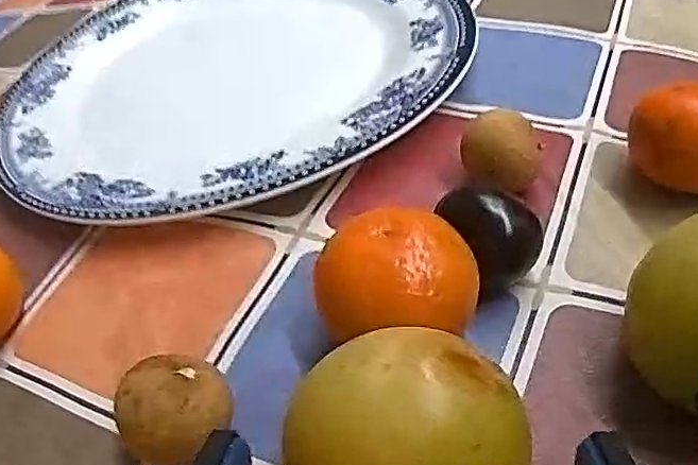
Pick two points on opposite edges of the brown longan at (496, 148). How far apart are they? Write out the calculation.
Actual size ≈ 2.5 cm
Edge pixels: (460, 139), (540, 161)
Apparent size = √((540 - 460)² + (161 - 139)²) = 83 px
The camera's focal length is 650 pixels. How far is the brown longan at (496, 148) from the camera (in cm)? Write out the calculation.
Distance = focal length × actual size / apparent size = 650 × 2.5 / 83 = 19.6 cm
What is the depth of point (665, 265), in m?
0.137
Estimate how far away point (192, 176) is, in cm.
20.9
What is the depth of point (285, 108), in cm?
24.4
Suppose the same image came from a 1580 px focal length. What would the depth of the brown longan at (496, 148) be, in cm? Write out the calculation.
Distance = focal length × actual size / apparent size = 1580 × 2.5 / 83 = 47.6 cm
